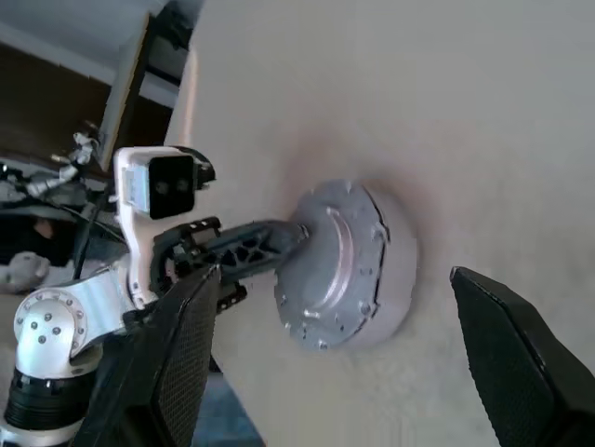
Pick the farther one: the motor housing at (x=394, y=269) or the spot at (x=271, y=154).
the spot at (x=271, y=154)
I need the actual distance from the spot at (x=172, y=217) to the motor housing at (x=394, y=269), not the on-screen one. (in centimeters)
14.7 centimetres
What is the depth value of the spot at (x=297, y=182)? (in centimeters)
30.5 centimetres
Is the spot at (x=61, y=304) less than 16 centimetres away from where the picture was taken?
no
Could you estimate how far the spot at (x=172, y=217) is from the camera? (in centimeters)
24.3 centimetres
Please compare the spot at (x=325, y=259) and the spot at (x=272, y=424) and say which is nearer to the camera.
the spot at (x=325, y=259)
